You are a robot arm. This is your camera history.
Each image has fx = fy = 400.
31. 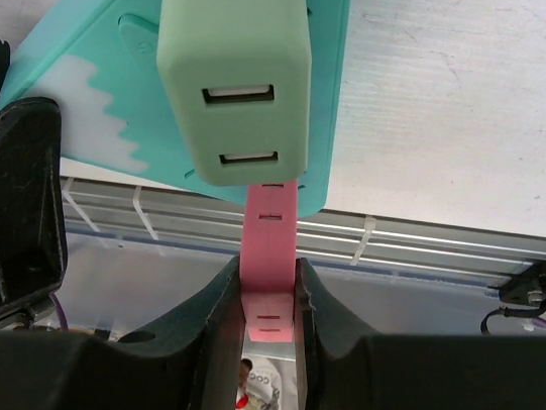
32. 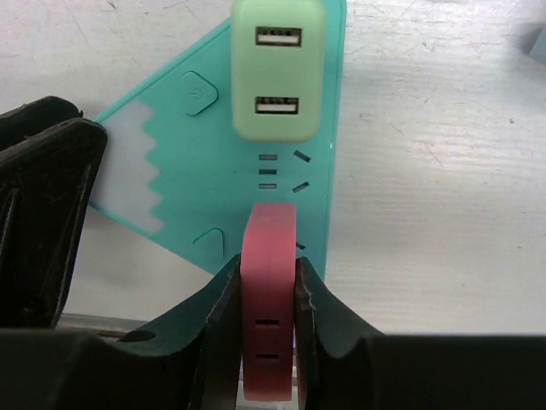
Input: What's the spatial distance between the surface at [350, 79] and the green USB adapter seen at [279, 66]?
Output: 77 millimeters
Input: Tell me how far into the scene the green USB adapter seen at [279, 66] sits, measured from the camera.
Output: 115 millimeters
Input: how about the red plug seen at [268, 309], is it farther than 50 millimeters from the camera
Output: yes
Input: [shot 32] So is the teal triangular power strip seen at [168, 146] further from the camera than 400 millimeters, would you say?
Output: no
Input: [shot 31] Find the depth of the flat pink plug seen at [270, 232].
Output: 118 millimeters
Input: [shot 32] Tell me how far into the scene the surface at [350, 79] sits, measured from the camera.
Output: 182 millimeters
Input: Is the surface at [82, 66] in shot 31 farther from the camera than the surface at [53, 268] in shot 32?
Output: no
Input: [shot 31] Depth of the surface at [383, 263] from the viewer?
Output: 317 millimeters
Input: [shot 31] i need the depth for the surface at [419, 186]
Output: 217 millimeters
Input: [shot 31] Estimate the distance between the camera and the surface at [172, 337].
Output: 75 millimeters
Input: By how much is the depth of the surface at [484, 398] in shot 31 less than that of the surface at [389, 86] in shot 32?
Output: 151 millimeters
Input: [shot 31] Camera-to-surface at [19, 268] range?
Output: 160 millimeters
